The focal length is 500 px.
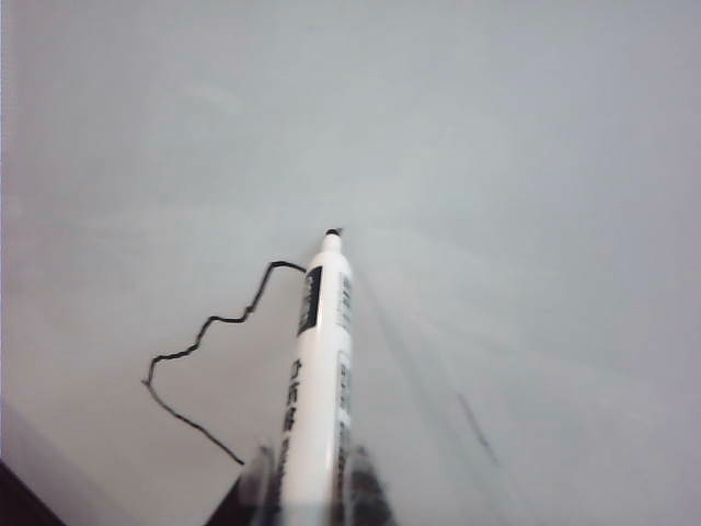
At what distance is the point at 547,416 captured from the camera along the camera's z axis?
15.9 centimetres

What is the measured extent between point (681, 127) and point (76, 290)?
11.80 inches

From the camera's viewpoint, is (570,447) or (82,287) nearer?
(570,447)

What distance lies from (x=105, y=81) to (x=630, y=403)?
256mm

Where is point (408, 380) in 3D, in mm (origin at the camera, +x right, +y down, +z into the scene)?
(19, 44, 184)

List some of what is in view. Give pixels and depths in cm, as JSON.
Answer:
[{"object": "pen", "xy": [318, 372], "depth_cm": 11.3}]

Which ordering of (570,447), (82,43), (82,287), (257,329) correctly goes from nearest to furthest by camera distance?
1. (570,447)
2. (257,329)
3. (82,43)
4. (82,287)

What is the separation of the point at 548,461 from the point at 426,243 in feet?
0.265

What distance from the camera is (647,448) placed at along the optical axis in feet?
0.478

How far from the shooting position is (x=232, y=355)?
232mm

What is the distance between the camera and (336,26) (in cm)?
17.4

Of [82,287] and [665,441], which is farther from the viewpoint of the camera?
[82,287]

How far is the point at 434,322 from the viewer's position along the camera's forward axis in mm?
174

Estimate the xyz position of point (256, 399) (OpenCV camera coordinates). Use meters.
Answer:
(-0.046, 0.063, 0.229)

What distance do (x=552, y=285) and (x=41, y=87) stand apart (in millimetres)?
277

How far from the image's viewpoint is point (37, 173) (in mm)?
287

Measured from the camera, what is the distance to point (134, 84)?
0.232 meters

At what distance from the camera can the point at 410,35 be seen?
16.1 cm
